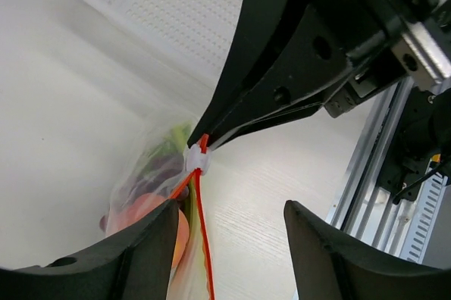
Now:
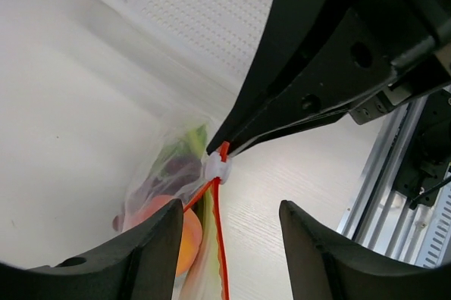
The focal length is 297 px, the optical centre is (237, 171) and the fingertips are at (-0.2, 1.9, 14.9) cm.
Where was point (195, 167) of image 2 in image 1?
[178, 162]
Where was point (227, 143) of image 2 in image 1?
[207, 135]
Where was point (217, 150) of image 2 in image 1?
[197, 142]
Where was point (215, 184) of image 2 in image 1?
[196, 176]
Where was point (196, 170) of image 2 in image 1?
[179, 164]
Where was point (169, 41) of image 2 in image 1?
[154, 41]
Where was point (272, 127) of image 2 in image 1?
[248, 119]
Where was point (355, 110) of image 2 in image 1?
[328, 104]
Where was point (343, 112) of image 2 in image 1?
[317, 105]
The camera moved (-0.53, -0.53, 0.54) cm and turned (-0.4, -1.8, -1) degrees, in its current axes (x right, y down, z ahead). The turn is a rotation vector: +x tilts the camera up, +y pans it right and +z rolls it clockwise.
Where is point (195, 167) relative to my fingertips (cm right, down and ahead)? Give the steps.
Match in image 1: (178, 162)
Lens distortion: small
Without the rotation = (178, 162) rotated by (0.4, 1.8, 1) degrees = (188, 159)
Shift in y = 159 - 167 = -8 px, too small to triangulate
Estimated depth ≈ 38.0 cm
Right of the camera = (x - centre x) * depth / focal length = (195 - 237) * 38.0 / 297 = -5.4 cm
Down from the camera = (y - centre y) * depth / focal length = (167 - 171) * 38.0 / 297 = -0.5 cm
From the fingertips = (right, down, depth) - fingertips = (-5.4, -0.5, 38.0) - (-0.2, 1.9, 14.9) = (-5.2, -2.4, 23.1) cm
Between the fingers? no
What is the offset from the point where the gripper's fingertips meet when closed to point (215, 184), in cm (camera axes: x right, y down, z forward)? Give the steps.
Match in image 1: (196, 176)
Lens distortion: small, but the point shifts too little to triangulate reliably
Estimated depth ≈ 16.0 cm
Right of the camera = (x - centre x) * depth / focal length = (215 - 237) * 16.0 / 297 = -1.2 cm
Down from the camera = (y - centre y) * depth / focal length = (184 - 171) * 16.0 / 297 = 0.7 cm
From the fingertips = (right, down, depth) - fingertips = (-1.2, 0.7, 16.0) - (-0.2, 1.9, 14.9) = (-1.0, -1.2, 1.1) cm
Between the fingers? no
